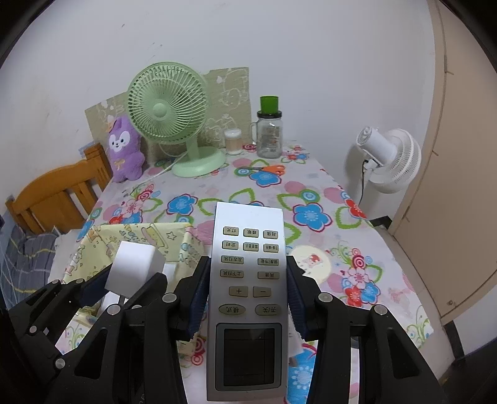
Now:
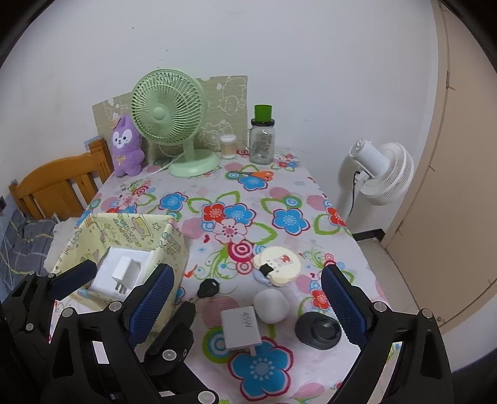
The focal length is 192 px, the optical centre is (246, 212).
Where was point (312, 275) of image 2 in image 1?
[342, 273]
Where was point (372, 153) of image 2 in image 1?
[380, 141]
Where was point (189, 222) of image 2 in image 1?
[203, 226]
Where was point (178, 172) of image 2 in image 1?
[182, 172]
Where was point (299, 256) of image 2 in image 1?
[327, 253]
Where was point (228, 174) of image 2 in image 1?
[238, 170]
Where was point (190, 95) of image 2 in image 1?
[192, 88]
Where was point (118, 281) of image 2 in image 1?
hidden
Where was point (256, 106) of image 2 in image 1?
[262, 98]
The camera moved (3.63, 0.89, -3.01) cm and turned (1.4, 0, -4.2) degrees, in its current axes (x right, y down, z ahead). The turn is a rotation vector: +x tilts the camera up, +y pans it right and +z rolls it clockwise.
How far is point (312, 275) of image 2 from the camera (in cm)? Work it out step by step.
In image 1: (342, 273)
Lens distortion: too large to triangulate
Estimated depth ~ 30.0 cm
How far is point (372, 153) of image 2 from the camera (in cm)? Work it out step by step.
In image 1: (380, 141)
Lens distortion: too large to triangulate
Estimated depth ~ 57.9 cm
